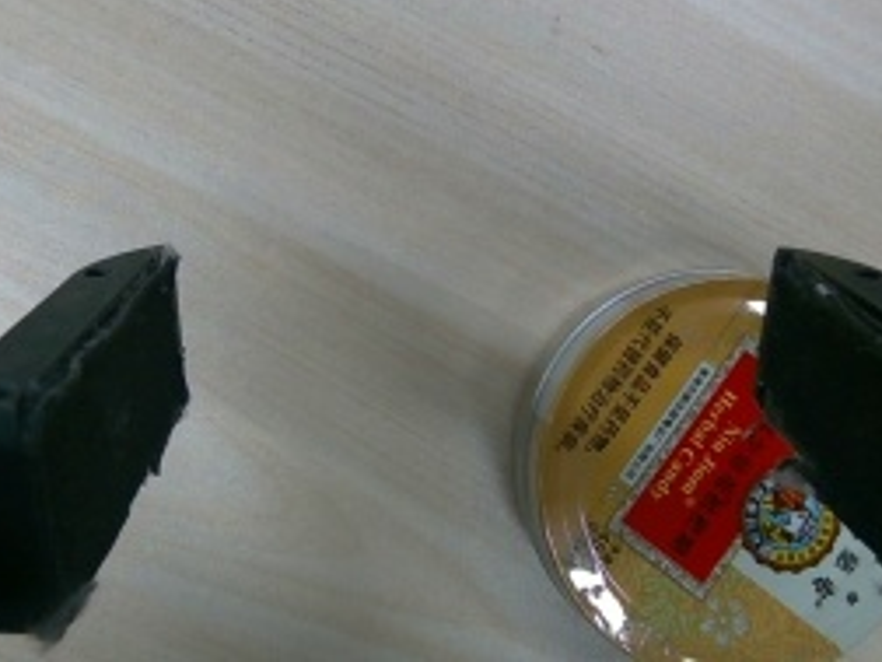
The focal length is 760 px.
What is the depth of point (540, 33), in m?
0.154
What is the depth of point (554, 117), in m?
0.154
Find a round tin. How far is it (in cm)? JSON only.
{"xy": [701, 558], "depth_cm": 12.7}
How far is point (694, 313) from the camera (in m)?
0.129
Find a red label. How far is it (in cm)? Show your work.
Location: (680, 516)
Endpoints: (683, 438), (751, 487)
Apparent span = sqrt((751 - 683)^2 + (487 - 438)^2) = 84 px
Physical span: about 1.4 cm
Depth = focal length * physical span / apparent span = 760 * 1.4 / 84 = 12.7 cm
